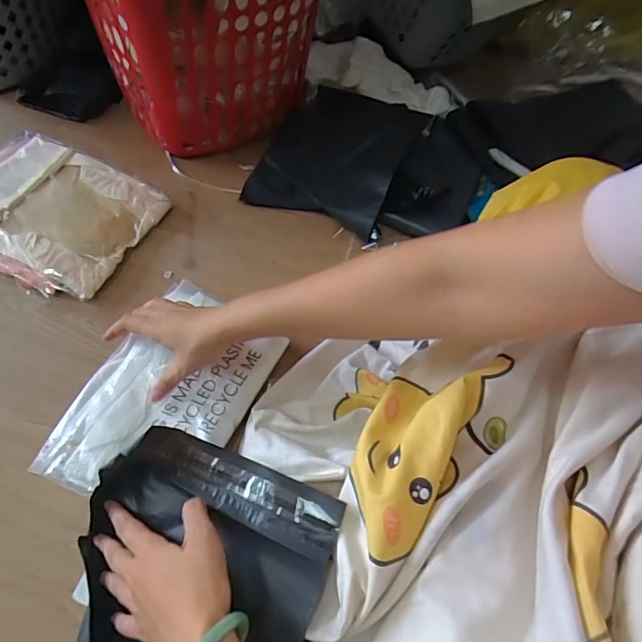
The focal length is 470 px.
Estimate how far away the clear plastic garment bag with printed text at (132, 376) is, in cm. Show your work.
Edge pixels: (215, 297), (77, 494)
Physical size: about 27.5 cm
Apparent size = sqrt((215 - 77)^2 + (494 - 297)^2) = 241 px
Depth = focal length * physical size / apparent size = 470 * 27.5 / 241 = 53.6 cm
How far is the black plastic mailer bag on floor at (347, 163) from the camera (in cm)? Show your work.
Edge pixels: (240, 199), (431, 117)
Physical size: about 32.8 cm
Apparent size = sqrt((431 - 240)^2 + (199 - 117)^2) = 208 px
Depth = focal length * physical size / apparent size = 470 * 32.8 / 208 = 74.1 cm
